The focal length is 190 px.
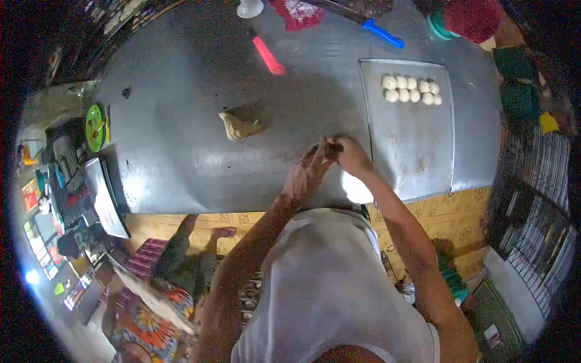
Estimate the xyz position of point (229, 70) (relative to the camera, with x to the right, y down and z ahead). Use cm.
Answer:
(-18.9, -30.8, 41.9)

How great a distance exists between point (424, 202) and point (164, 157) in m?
1.842

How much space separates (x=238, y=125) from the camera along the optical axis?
0.454m

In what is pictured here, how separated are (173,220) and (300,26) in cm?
169.7

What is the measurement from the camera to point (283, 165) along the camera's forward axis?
0.513 meters

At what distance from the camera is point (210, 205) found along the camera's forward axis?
0.584 m

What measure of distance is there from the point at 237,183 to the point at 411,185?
1.805ft

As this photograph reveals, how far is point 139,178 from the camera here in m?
0.552

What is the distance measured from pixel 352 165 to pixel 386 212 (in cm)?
13.1

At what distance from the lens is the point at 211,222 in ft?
5.159

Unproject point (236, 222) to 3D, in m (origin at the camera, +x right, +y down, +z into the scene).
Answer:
(-0.517, 0.335, 1.476)

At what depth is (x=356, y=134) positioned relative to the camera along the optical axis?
0.478 meters

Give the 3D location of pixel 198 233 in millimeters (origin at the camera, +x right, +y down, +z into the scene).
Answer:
(-967, 496, 1568)

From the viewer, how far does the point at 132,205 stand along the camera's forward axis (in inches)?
23.59

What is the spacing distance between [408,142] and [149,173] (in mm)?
905

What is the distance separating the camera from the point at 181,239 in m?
0.990

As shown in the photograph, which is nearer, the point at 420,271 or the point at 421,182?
the point at 420,271

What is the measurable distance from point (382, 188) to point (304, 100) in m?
0.291

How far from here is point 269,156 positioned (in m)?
0.504
